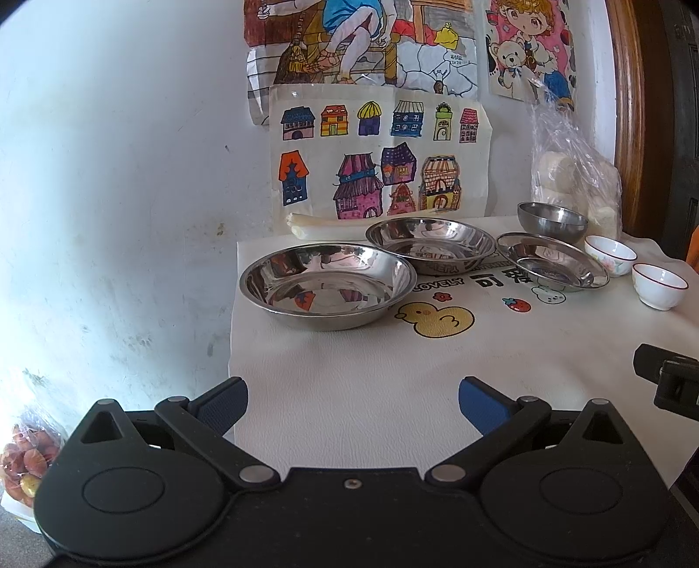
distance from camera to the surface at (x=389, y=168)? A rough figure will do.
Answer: 19 inches
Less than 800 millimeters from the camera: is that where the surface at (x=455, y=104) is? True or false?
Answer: true
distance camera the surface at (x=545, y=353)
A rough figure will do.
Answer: 9 inches
